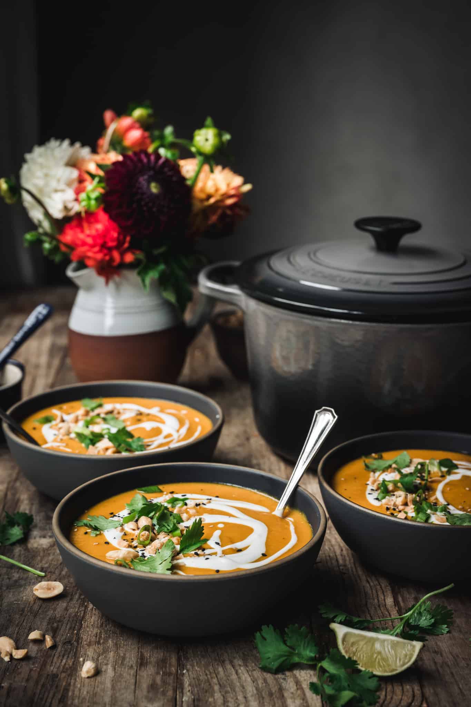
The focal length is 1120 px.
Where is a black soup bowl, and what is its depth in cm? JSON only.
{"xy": [177, 590], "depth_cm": 62.4}
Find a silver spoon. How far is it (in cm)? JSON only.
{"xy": [307, 452], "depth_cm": 74.4}
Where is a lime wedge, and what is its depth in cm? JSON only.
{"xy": [376, 650], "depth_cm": 64.5}
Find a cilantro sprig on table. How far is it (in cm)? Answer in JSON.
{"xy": [340, 667], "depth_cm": 63.1}
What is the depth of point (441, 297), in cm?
81.2
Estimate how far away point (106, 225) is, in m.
0.983
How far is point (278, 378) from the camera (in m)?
0.889
